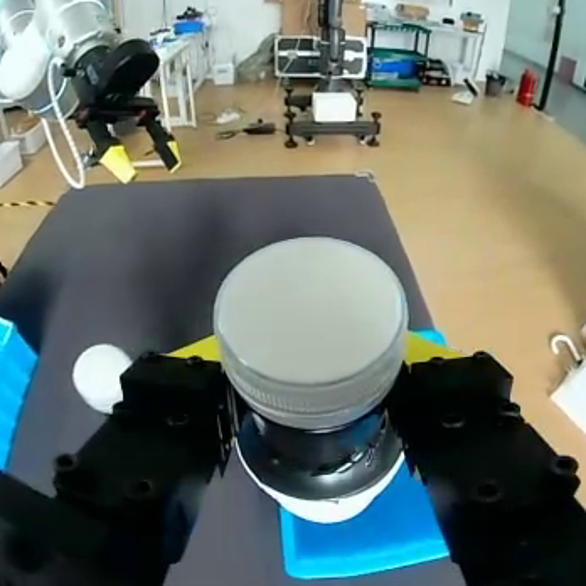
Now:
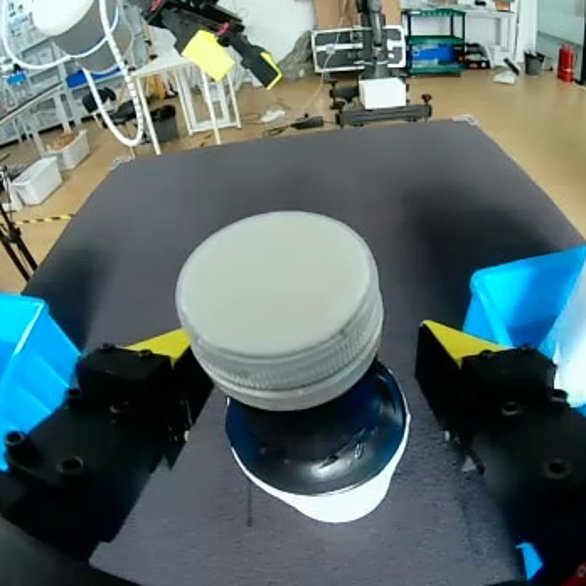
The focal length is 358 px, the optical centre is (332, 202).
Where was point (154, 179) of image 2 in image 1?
[97, 209]
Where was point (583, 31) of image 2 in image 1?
[548, 58]
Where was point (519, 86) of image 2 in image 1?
[476, 107]
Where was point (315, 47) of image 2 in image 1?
[278, 52]
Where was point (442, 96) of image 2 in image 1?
[394, 113]
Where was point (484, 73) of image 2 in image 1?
[442, 90]
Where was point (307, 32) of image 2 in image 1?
[271, 36]
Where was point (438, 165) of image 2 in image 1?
[321, 224]
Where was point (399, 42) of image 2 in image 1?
[361, 54]
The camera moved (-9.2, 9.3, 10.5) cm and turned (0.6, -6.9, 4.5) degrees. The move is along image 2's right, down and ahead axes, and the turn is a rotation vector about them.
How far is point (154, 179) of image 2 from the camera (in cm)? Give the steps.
In image 1: (97, 209)
Lens distortion: too large to triangulate
Depth ≈ 52.0 cm
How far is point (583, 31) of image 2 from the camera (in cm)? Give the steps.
In image 1: (548, 58)
Lens distortion: too large to triangulate
Depth ≈ 296.1 cm
